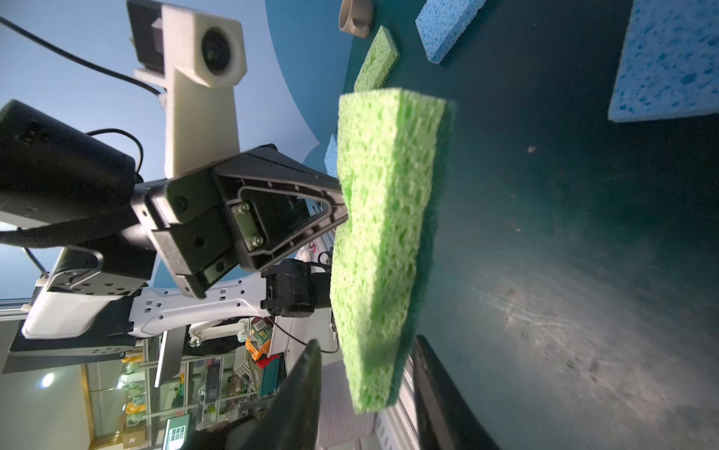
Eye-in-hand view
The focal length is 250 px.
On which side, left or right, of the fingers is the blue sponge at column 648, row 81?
right

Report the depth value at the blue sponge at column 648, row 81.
14.1 cm

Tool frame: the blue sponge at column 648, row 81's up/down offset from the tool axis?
up by 8.2 cm

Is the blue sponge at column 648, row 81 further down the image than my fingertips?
no

